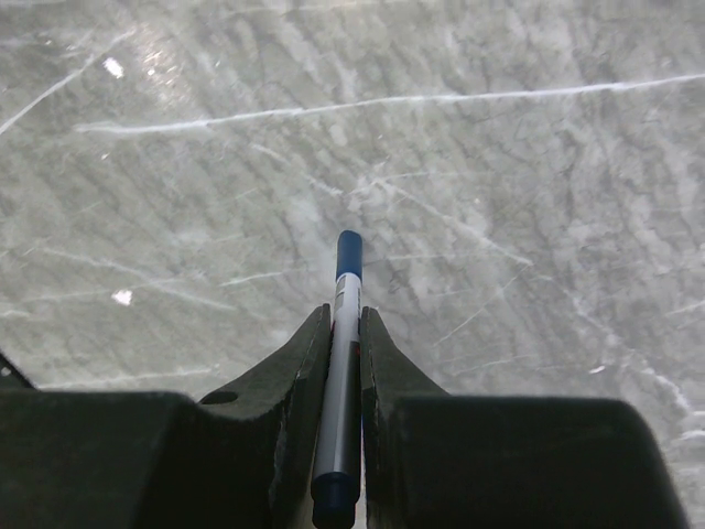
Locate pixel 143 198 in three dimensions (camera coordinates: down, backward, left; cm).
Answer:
(-2.9, -20.1, 10.1)

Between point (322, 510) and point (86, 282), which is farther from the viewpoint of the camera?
point (86, 282)

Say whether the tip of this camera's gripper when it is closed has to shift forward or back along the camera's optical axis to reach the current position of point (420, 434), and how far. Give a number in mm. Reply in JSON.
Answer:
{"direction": "back", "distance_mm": 117}

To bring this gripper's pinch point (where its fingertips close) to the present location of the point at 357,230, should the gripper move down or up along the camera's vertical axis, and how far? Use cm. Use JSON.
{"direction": "up", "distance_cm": 3.4}

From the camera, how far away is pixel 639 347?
0.25 metres

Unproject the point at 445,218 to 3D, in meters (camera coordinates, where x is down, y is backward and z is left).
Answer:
(-0.021, -0.214, -0.042)

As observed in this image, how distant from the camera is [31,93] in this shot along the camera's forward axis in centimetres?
18.2

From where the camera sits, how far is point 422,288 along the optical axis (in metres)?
0.23

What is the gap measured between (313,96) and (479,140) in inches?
3.11

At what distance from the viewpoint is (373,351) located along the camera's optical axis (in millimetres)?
105

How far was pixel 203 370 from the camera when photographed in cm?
23.3

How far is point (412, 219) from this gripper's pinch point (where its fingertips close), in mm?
81

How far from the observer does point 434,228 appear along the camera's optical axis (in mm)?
215

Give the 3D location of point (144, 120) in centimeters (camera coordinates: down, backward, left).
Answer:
(-6.2, -18.9, 9.5)

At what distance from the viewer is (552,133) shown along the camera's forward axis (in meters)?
0.20

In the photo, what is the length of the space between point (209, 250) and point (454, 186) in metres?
0.12

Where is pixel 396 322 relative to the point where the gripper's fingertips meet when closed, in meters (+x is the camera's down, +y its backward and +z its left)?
(0.014, -0.082, -0.024)

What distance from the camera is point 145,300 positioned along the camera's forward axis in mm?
218

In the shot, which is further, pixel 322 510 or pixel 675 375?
pixel 675 375

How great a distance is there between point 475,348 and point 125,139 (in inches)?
8.01

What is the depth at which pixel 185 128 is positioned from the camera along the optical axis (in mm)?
191

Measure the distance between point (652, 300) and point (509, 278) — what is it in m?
0.09

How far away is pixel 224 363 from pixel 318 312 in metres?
0.12

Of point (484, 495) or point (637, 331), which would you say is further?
point (637, 331)

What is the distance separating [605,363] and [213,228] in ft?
0.75

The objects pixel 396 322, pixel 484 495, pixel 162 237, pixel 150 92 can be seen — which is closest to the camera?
pixel 484 495

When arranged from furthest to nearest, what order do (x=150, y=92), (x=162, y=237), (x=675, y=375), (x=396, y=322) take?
(x=675, y=375)
(x=396, y=322)
(x=162, y=237)
(x=150, y=92)
